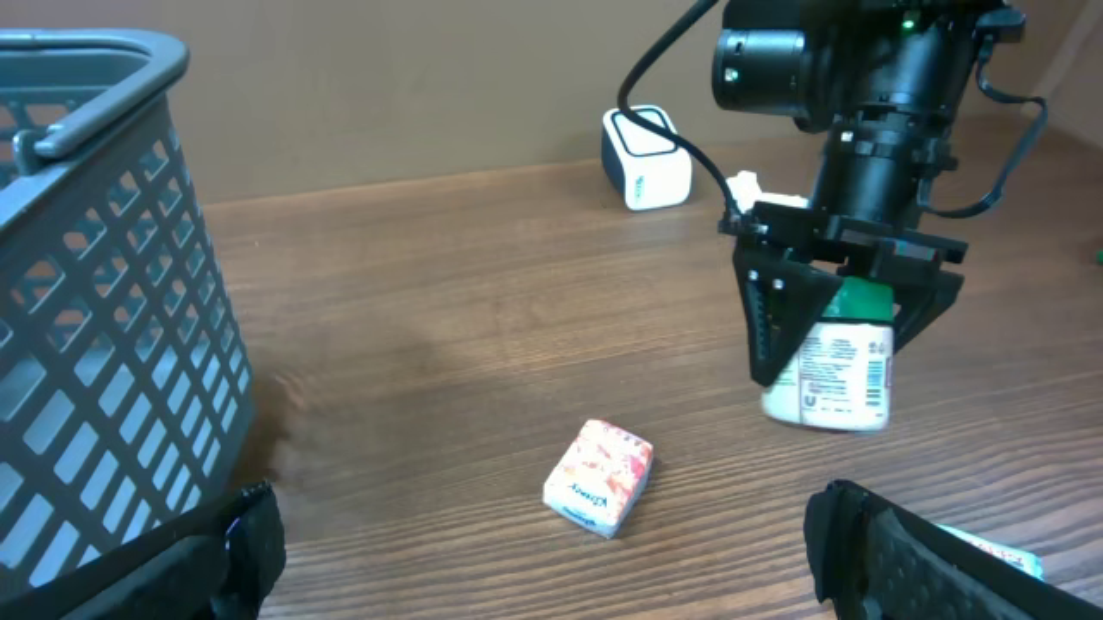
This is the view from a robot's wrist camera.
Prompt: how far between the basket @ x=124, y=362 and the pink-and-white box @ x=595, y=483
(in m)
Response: About 0.288 m.

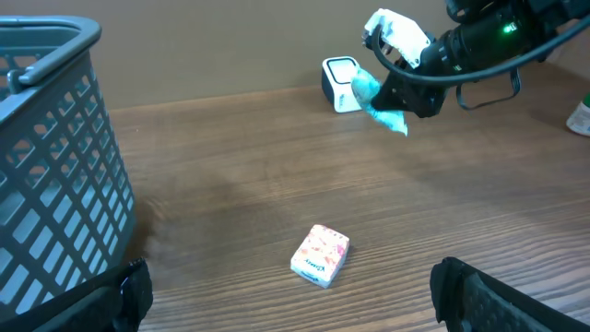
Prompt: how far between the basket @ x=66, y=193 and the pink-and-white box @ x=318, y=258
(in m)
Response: About 0.288 m.

